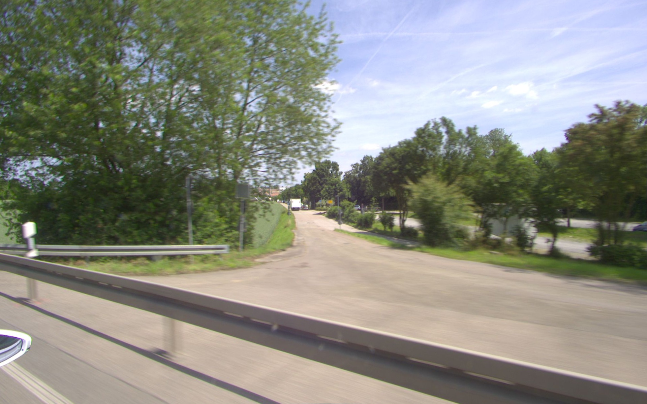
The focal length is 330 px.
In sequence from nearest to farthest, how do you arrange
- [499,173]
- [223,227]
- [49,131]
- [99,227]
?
[49,131]
[99,227]
[223,227]
[499,173]

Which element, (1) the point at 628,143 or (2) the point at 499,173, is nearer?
(1) the point at 628,143

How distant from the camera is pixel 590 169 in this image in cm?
2088

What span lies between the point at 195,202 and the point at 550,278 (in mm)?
12749

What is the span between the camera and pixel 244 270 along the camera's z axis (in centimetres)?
1095

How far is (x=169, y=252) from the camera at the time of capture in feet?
36.6

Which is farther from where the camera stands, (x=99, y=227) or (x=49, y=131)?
(x=99, y=227)

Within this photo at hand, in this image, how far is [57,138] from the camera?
10.3 meters

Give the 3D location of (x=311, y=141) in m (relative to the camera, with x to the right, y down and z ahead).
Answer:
(-0.68, -3.59, 18.57)

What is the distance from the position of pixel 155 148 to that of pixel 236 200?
13.4ft

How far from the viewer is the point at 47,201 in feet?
40.2

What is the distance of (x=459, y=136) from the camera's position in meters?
27.8

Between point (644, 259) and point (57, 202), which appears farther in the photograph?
point (644, 259)

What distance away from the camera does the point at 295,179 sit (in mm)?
19757

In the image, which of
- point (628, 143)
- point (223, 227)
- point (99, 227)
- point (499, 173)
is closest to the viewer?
point (99, 227)

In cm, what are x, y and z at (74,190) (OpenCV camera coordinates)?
(-894, -62, 1185)

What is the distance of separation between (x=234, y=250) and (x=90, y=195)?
5.91 m

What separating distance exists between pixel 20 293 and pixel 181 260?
5.83 metres

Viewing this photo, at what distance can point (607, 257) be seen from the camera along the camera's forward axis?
19.8 metres

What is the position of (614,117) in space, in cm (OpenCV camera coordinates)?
(1689, -509, 1923)

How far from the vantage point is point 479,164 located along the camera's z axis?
25.9 meters

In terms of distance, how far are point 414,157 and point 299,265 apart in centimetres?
2163

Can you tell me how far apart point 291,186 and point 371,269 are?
8.86 metres
